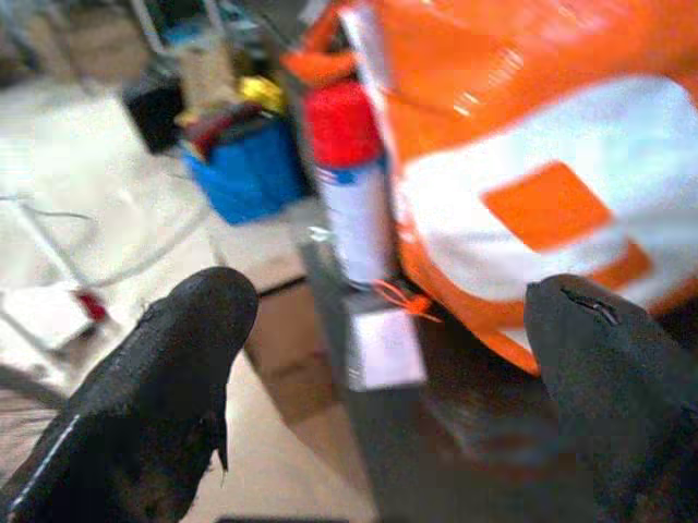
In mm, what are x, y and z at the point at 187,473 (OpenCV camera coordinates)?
(-27, 34, 71)

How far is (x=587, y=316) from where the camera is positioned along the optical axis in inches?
3.06

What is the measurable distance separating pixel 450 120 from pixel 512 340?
177 millimetres

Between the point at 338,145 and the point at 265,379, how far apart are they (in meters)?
0.598

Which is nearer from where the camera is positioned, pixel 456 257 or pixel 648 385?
pixel 648 385

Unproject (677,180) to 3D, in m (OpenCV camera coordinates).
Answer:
(0.191, -0.049, 0.259)

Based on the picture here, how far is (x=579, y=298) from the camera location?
84 mm

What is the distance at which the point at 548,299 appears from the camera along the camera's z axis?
0.304ft

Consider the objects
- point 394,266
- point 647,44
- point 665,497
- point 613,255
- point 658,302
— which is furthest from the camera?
point 394,266

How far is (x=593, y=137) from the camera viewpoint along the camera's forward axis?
9.39 inches

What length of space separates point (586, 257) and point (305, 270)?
0.964 feet

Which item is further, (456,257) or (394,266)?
(394,266)

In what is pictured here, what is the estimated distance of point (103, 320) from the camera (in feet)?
3.918

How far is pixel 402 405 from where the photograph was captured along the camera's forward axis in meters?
0.353

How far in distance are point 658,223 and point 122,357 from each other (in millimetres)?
311

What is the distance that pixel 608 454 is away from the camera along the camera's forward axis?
7.1 cm

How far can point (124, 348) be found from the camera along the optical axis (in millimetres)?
68
